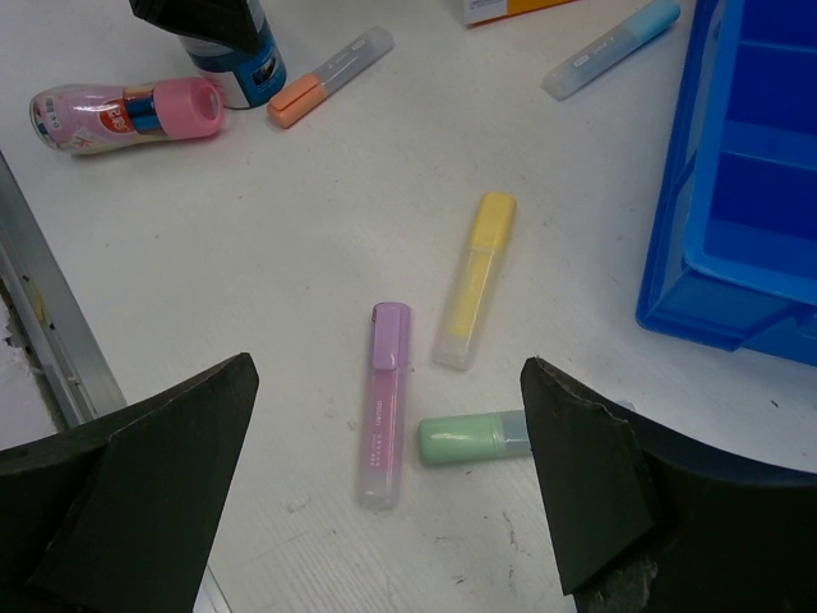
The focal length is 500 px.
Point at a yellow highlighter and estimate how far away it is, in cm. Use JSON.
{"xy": [472, 273], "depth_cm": 30.5}
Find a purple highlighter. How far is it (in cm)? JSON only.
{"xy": [386, 402], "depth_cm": 28.1}
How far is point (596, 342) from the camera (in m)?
0.295
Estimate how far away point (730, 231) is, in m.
0.309
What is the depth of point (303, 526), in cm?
27.3
